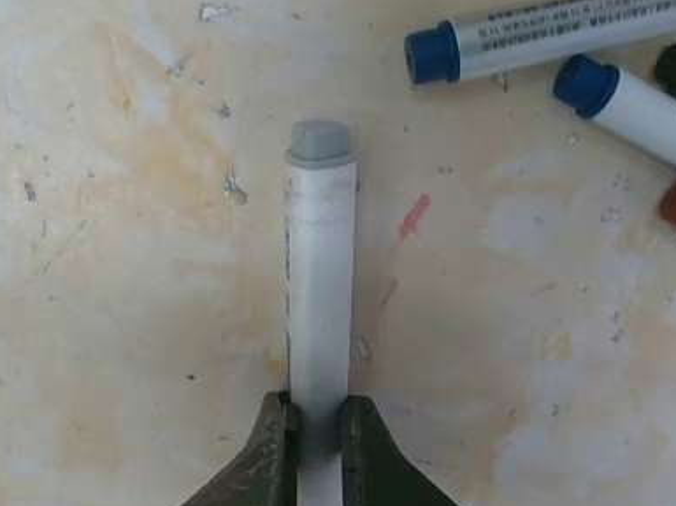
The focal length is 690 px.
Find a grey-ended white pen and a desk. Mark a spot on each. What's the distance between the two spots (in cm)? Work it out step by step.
Grey-ended white pen: pixel (318, 287), depth ≈ 13.0 cm
Desk: pixel (14, 234), depth ≈ 12.9 cm
Gap across the image ≈ 5.8 cm
Depth gap = 13.0 − 12.9 = 0.1 cm
Straight-line distance = √(gap across the image² + depth gap²) = √(5.8² + 0.1²) = 5.8 cm
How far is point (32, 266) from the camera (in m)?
0.13
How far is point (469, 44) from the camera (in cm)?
11.7
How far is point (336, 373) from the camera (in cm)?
14.0
